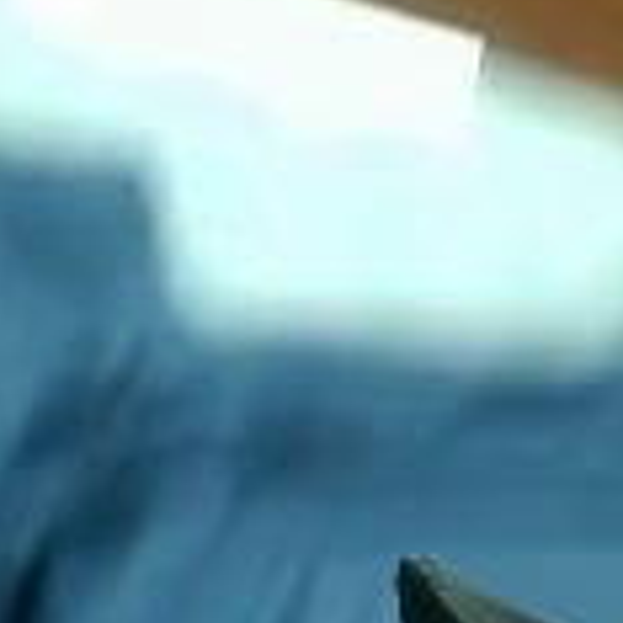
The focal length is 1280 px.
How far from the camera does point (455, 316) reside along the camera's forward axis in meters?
0.506

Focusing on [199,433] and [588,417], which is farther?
[588,417]

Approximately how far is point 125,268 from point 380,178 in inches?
4.84

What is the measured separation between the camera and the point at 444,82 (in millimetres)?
528

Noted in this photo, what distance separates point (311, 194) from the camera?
1.551 ft

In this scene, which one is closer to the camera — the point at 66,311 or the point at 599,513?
the point at 66,311

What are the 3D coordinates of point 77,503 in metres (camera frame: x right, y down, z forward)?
(-0.072, 0.059, 0.388)

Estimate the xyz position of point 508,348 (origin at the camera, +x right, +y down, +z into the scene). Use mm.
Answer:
(78, 15, 520)

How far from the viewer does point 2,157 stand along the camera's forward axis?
15.61 inches

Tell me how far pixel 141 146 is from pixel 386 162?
0.360ft

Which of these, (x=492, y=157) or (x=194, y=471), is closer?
(x=194, y=471)

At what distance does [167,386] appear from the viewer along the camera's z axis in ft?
1.369

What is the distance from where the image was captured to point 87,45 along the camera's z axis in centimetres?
42.5

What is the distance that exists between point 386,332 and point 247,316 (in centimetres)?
6.3

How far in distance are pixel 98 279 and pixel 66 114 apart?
5.5cm

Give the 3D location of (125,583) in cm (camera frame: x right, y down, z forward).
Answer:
(-5.8, 8.5, 39.3)

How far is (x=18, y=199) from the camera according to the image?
39.7 centimetres

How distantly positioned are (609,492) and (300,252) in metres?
0.177

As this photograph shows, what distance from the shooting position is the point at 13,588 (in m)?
0.369

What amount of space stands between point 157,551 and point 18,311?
88 millimetres

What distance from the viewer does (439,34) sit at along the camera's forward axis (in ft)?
1.741
